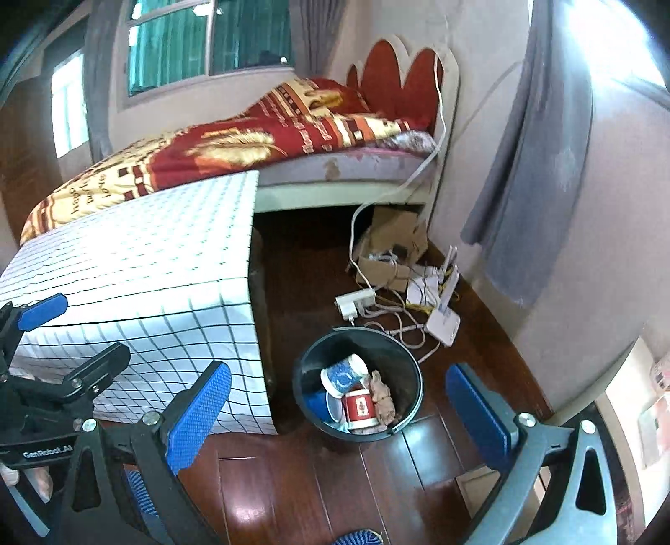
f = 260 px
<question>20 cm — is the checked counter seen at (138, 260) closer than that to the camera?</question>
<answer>No</answer>
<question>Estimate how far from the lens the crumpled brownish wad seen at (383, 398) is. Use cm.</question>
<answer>Roughly 53.2 cm</answer>
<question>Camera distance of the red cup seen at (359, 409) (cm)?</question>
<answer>Roughly 50.8 cm</answer>
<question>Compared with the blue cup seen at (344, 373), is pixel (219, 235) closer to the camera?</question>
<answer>Yes</answer>
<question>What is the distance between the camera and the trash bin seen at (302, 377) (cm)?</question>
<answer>Roughly 45.4 cm</answer>
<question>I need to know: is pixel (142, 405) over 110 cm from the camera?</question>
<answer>No</answer>
